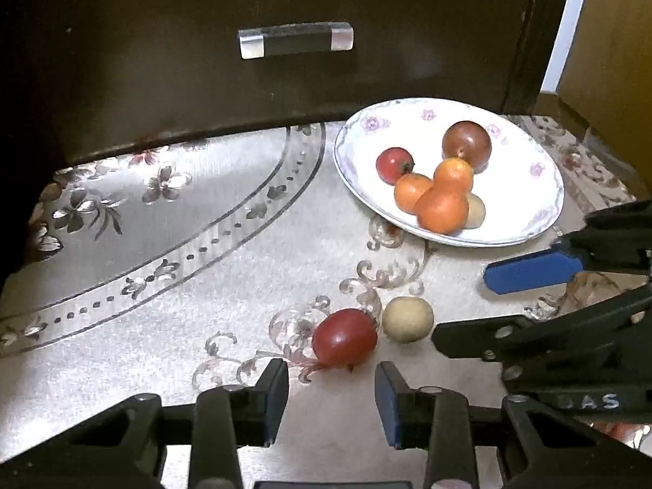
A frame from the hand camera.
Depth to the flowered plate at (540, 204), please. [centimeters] About 27.1 cm from the camera.
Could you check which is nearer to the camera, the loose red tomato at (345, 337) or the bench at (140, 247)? Looks like the loose red tomato.
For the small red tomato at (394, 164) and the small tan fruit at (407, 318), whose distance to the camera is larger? That's the small red tomato.
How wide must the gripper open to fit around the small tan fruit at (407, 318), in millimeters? About 30 mm, judging by the image.
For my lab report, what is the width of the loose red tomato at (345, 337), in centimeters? Best guess: 3.5 cm.
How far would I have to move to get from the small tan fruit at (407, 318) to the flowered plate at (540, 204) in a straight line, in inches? 5.9 in
